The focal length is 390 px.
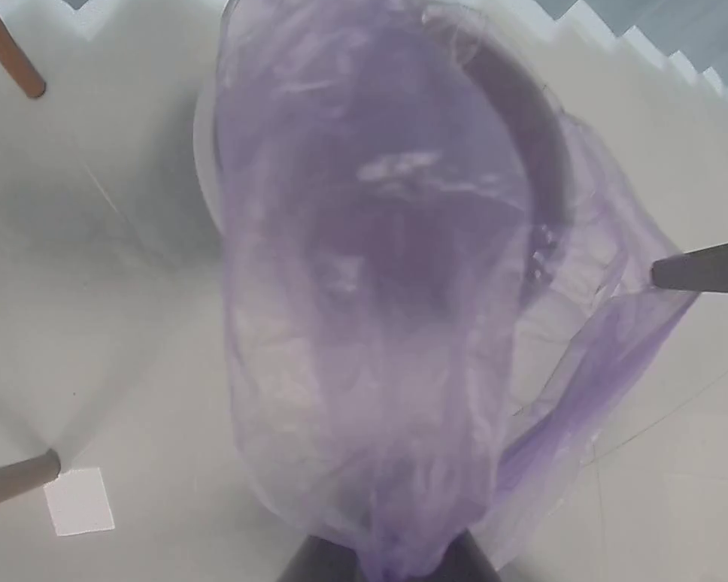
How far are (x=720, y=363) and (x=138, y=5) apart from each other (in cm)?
119.1

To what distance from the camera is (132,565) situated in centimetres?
31.3

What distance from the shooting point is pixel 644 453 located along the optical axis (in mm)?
523

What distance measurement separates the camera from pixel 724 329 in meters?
0.638

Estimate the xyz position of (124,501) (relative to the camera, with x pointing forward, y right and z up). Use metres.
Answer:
(0.324, -0.235, -0.209)

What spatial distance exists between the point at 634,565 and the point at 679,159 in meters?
0.797

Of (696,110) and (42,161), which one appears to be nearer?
(42,161)

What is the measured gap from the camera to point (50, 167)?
0.347 meters

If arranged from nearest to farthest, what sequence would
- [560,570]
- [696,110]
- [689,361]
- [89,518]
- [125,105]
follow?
[89,518], [125,105], [560,570], [689,361], [696,110]

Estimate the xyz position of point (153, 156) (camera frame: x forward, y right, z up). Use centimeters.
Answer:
(38.3, -23.2, 14.4)

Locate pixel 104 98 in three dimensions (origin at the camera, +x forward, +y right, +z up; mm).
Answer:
(373, -304, 218)

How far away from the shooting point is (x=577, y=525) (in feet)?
1.533

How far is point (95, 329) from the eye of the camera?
0.344 meters

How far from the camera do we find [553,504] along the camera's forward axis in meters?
0.446

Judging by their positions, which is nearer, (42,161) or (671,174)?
(42,161)

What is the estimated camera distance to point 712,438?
1.933 ft

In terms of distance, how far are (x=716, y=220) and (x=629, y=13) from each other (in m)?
0.493

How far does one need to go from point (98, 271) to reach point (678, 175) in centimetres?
99.3

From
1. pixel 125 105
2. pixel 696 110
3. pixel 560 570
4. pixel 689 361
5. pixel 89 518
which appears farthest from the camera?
pixel 696 110

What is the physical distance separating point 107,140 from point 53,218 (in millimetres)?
104

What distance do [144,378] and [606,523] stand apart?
0.658m

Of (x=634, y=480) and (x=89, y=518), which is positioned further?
(x=634, y=480)

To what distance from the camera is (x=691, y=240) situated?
2.070 ft
